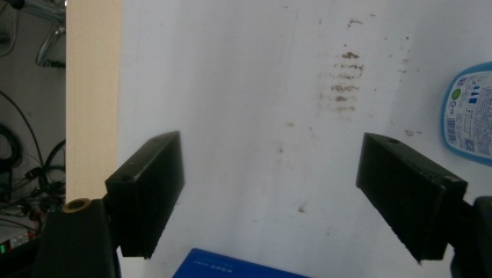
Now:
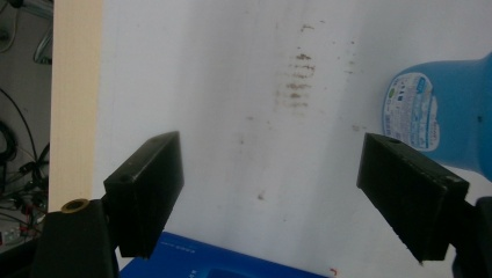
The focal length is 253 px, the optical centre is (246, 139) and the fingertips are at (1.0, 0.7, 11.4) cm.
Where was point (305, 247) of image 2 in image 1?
[351, 262]
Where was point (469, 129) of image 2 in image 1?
out of view
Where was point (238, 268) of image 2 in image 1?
out of view
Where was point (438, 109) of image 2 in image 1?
out of view
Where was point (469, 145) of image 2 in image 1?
out of view
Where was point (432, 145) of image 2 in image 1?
out of view
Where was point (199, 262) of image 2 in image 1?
out of view
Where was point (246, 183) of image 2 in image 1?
[285, 195]
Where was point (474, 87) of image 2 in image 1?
out of view
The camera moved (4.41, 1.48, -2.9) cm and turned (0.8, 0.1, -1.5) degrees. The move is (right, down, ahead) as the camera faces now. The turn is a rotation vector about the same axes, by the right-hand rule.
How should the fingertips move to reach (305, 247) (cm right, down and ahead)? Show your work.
Same point in image 1: (351, 262)
Lens distortion: small
Without the rotation = (351, 262) rotated by (-0.8, -0.1, 1.5) degrees = (348, 269)
Shift in x = 348 − 305 = 43 px
Pixels from centre = 348 − 246 = 102 px
Depth = (focal length × move right − pixels from centre × move ahead) / shift = (253 × 4.41 − 102 × (-2.9)) / 43 = (1115.73 − (-295.8)) / 43 = 1411.53 / 43 = 32.8 cm
Right of the camera ≈ 7.8 cm
Down from the camera ≈ 14.1 cm
Offset = (right, down, depth) − fingertips = (7.8, 14.1, 32.8) − (1.0, 0.7, 11.4) = (6.8, 13.4, 21.4) cm
Between the fingers? no
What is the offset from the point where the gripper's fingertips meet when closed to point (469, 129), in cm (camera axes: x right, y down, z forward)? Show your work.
Same point in image 1: out of view, so can't triangulate
Depth by eye ≈ 15.4 cm
Right of the camera = (x − centre x) × depth / focal length = (469 − 246) × 15.4 / 253 = 13.6 cm
Down from the camera = (y − centre y) × depth / focal length = (129 − 139) × 15.4 / 253 = -0.6 cm
Offset = (right, down, depth) − fingertips = (13.6, -0.6, 15.4) − (1.0, 0.7, 11.4) = (12.6, -1.3, 4.0) cm
Between the fingers? no
